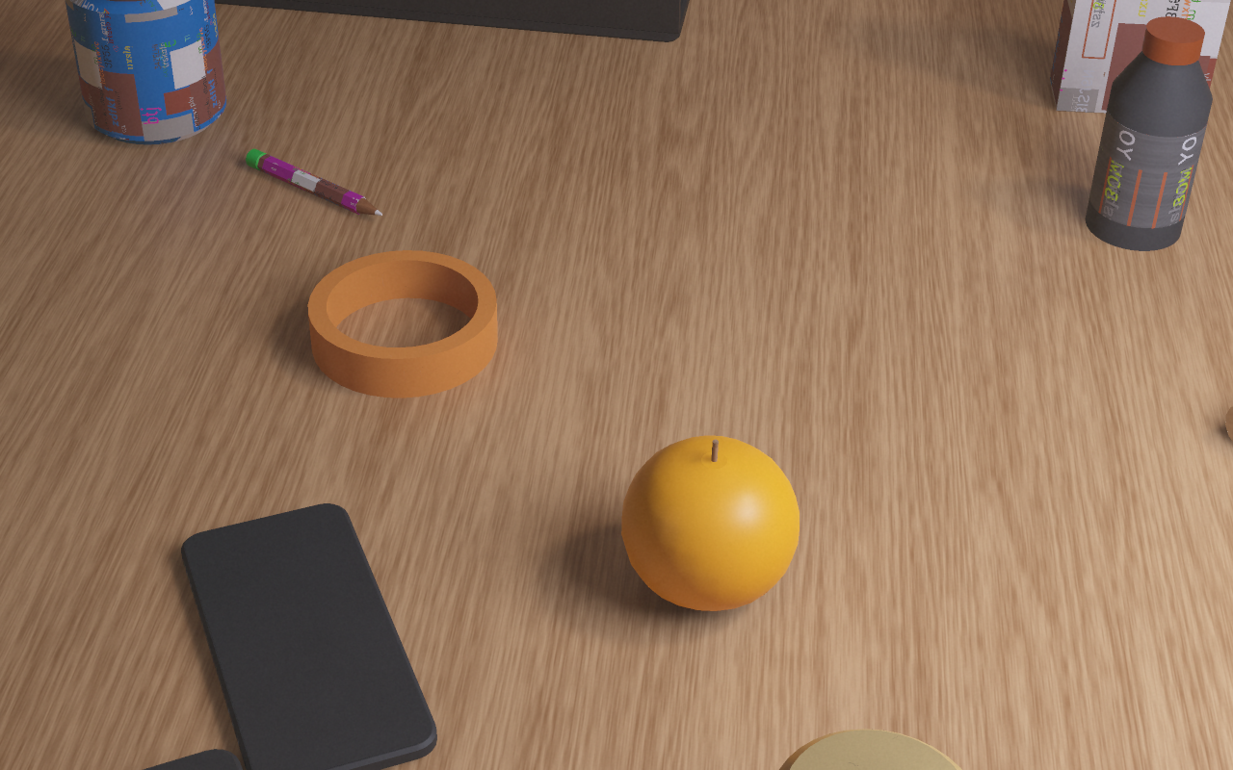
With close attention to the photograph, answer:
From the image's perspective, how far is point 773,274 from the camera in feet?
3.334

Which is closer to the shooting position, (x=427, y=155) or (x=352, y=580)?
(x=352, y=580)

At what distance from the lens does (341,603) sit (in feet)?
2.628

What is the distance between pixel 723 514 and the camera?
76.9 centimetres

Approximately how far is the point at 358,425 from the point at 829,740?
37.9 centimetres

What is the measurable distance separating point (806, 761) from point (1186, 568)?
1.046 feet

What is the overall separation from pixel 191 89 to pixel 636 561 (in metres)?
0.469

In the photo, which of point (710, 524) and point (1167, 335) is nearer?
point (710, 524)

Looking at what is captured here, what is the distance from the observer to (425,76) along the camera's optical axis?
118.4 centimetres

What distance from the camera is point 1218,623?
812mm

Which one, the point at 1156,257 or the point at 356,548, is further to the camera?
the point at 1156,257

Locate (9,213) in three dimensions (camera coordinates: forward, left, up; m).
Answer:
(1.052, 0.338, 0.096)

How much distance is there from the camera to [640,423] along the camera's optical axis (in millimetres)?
914

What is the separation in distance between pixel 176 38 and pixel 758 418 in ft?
1.358

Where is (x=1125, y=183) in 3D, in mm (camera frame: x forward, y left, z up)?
(1020, -275, 109)

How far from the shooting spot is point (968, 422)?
91.9cm

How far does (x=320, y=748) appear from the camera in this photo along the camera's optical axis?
73.8 centimetres
